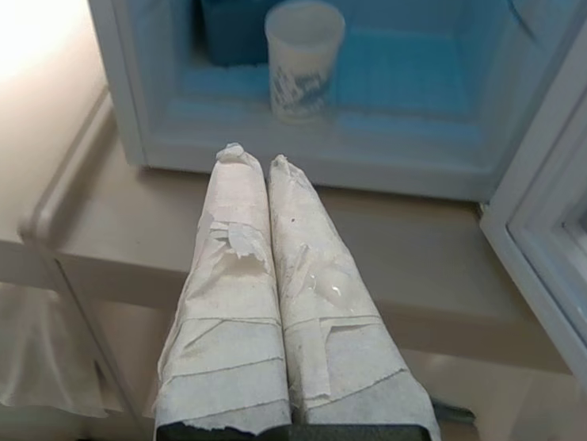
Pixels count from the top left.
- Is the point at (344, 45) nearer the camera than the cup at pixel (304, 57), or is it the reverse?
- the cup at pixel (304, 57)
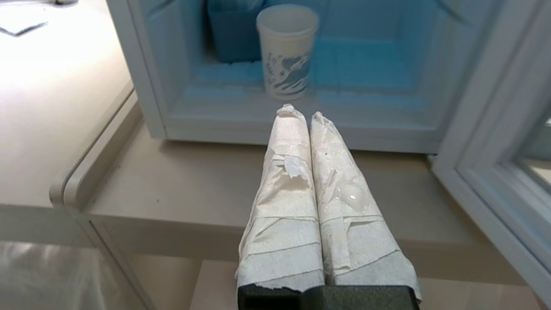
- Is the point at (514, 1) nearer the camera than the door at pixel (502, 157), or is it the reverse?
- the point at (514, 1)
